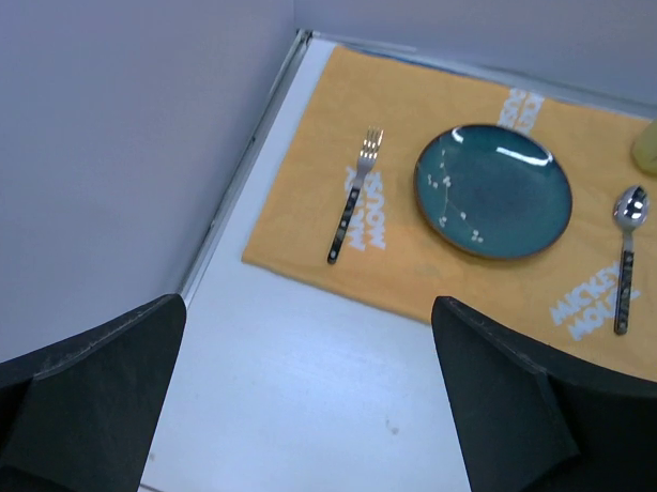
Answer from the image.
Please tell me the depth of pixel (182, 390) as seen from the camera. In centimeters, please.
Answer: Somewhere near 48.6 centimeters.
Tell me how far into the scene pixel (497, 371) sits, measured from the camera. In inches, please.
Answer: It's roughly 3.7 inches from the lens.
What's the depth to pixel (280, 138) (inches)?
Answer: Looks like 24.8 inches.
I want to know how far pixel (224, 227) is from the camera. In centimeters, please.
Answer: Maybe 57.4 centimeters.
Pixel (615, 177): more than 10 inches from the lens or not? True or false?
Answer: true
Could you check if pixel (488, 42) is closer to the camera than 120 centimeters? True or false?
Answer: true
